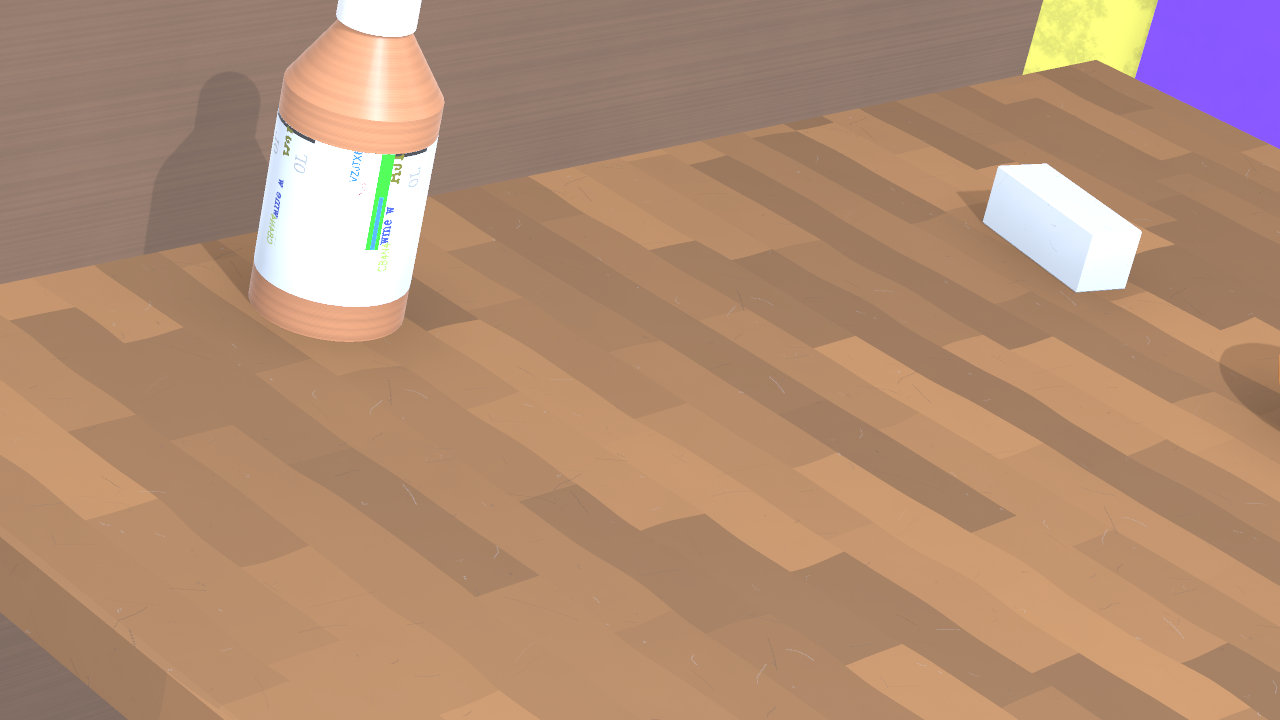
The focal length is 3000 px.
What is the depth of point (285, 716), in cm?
90.3
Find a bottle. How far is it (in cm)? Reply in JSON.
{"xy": [348, 177], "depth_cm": 110.1}
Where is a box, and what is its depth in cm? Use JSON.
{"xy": [1062, 227], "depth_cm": 132.3}
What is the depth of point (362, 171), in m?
1.100
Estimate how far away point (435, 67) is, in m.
1.312
